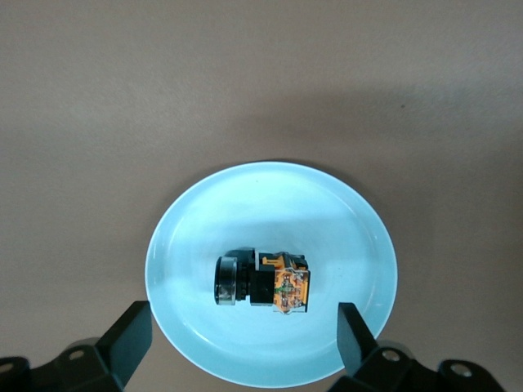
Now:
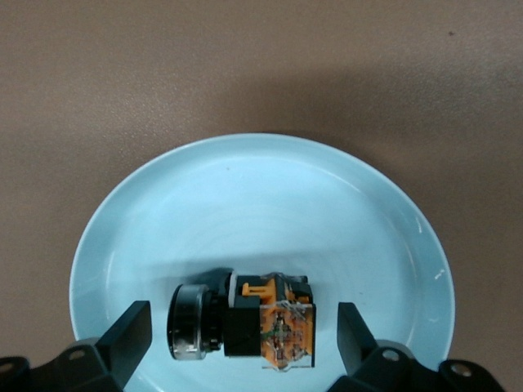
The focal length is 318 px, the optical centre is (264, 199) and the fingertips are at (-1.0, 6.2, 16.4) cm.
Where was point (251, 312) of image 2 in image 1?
[269, 274]
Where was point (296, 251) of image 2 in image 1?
[297, 237]
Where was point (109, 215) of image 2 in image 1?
[175, 211]
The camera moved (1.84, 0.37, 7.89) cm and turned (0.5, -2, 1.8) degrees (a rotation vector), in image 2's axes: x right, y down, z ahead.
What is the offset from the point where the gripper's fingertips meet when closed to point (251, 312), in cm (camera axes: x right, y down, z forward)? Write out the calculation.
Same point in image 1: (269, 274)
Lens distortion: small
With the camera's turn undone = (269, 274) rotated by (-0.5, 2, -1.8) degrees = (283, 277)
Shift in y = 277 - 312 = -35 px
Pixels from centre = 277 - 199 = 78 px
Depth = (focal length * move down - pixels from centre * move ahead) / shift = (318 * 0.37 - 78 * 7.89) / (-35) = (117.66 - 615.42) / (-35) = -497.76 / (-35) = 14.2 cm
Right of the camera = (x - centre x) * depth / focal length = (251 - 264) * 14.2 / 318 = -0.6 cm
Down from the camera = (y - centre y) * depth / focal length = (312 - 199) * 14.2 / 318 = 5.0 cm
From the fingertips = (right, down, depth) - fingertips = (-0.6, 5.0, 14.2) - (-1.0, 6.2, 16.4) = (0.4, -1.2, -2.2) cm
Would the fingertips close on that exact spot? maybe
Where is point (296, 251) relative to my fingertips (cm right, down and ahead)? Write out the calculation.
Same point in image 1: (297, 237)
Lens distortion: small
With the camera's turn undone = (297, 237) rotated by (-0.5, 2, -1.8) degrees = (310, 239)
Shift in x = 310 - 296 = 14 px
Pixels from centre = 310 - 264 = 46 px
Depth = (focal length * move right - pixels from centre * move ahead) / shift = (318 * 1.84 - 46 * 7.89) / 14 = (585.12 - 362.94) / 14 = 222.18 / 14 = 15.9 cm
Right of the camera = (x - centre x) * depth / focal length = (296 - 264) * 15.9 / 318 = 1.6 cm
Down from the camera = (y - centre y) * depth / focal length = (251 - 199) * 15.9 / 318 = 2.6 cm
From the fingertips = (right, down, depth) - fingertips = (1.6, 2.6, 15.9) - (-1.0, 6.2, 16.4) = (2.6, -3.6, -0.5) cm
Would the fingertips close on that exact spot? no
